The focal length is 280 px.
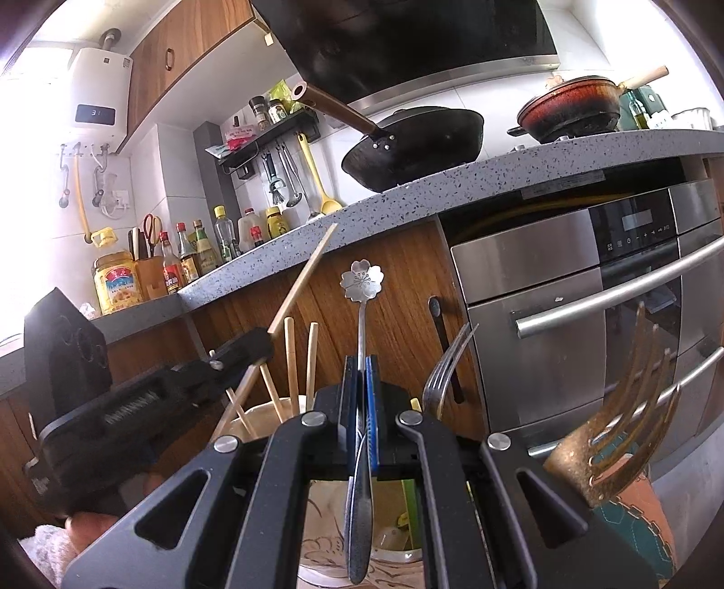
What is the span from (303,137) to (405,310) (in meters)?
0.781

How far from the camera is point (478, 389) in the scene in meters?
0.344

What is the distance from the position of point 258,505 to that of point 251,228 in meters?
0.918

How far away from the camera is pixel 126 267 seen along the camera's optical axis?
2.098 feet

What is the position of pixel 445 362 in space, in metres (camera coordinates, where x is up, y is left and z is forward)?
(-0.037, -0.048, 0.147)

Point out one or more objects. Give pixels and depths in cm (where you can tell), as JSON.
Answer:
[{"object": "red pot", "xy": [570, 109]}, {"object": "oven", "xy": [588, 317]}, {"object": "cup", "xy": [398, 544]}, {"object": "steel fork", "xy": [446, 372], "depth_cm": 14.4}, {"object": "grey countertop", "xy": [498, 177], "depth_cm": 25.4}, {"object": "thin chopstick", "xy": [302, 279]}]

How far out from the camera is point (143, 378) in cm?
8.6

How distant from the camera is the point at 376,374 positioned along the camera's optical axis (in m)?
0.105

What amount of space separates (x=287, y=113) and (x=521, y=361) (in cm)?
97.6

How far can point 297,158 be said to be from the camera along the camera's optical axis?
88.0 centimetres

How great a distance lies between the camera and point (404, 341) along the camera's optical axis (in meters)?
0.358

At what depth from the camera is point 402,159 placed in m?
0.488

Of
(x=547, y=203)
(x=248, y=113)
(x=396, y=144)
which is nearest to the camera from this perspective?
(x=547, y=203)

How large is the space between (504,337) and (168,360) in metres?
0.538

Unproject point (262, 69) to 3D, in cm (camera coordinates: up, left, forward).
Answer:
(81.4, 34.2, 70.2)

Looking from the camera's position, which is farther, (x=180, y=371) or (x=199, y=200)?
(x=199, y=200)

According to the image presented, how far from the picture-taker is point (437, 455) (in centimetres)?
6.2

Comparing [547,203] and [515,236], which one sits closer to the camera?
[515,236]
